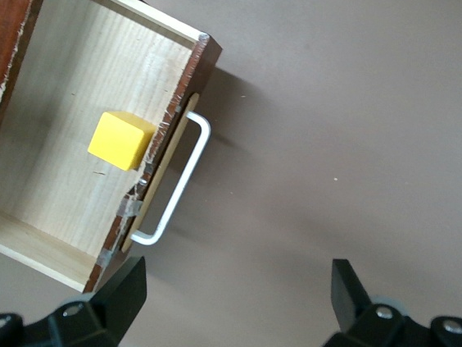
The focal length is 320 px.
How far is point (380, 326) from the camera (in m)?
0.098
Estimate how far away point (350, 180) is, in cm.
48.1
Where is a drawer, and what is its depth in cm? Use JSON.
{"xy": [102, 51], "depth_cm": 37.7}
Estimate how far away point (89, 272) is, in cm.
38.4
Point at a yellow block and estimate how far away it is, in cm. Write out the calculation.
Location: (123, 135)
Endpoints: (110, 162), (132, 114)
Size in pixels = √((132 − 110)² + (162 − 114)²) = 53 px
Real size ≈ 6.1 cm
Distance = focal length × real size / size in pixels = 320 × 6.1 / 53 = 36.8 cm
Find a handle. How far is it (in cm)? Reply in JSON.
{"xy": [147, 239], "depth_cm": 37.0}
